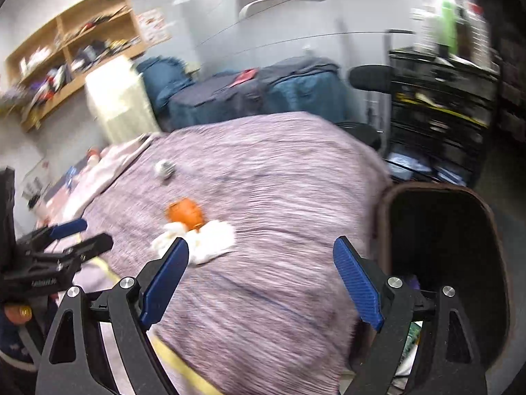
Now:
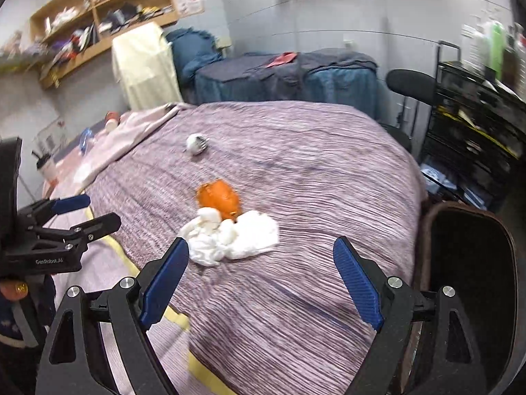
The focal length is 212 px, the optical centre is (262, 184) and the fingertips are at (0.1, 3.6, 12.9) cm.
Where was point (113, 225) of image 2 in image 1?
[104, 244]
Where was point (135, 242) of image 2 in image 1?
[118, 260]
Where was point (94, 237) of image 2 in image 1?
[86, 257]
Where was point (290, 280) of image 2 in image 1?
[235, 271]
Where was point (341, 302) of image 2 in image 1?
[279, 286]
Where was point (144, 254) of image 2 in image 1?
[127, 268]
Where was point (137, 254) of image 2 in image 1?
[119, 268]
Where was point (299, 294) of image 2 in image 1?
[241, 282]
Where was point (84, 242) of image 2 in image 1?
[76, 262]
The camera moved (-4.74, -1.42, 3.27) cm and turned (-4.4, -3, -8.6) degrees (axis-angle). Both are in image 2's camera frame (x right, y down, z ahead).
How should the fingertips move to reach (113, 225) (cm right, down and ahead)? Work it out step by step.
Same point in image 1: (104, 244)
Lens distortion: too large to triangulate
Estimated depth ≈ 15.7 cm
Right of the camera ≈ -13.6 cm
Down from the camera ≈ 3.7 cm
Offset = (right, down, depth) − fingertips = (-13.6, 3.7, 15.7) − (0.1, 3.6, 12.9) = (-13.7, 0.1, 2.8) cm
Would closing now pinch that exact spot? no
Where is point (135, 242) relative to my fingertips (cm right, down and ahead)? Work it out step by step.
Same point in image 1: (118, 260)
Lens distortion: too large to triangulate
Estimated depth ≈ 22.1 cm
Right of the camera ≈ -15.7 cm
Down from the camera ≈ 7.2 cm
Offset = (right, down, depth) − fingertips = (-15.7, 7.2, 22.1) − (0.1, 3.6, 12.9) = (-15.8, 3.6, 9.2) cm
Would closing now pinch that exact spot? no
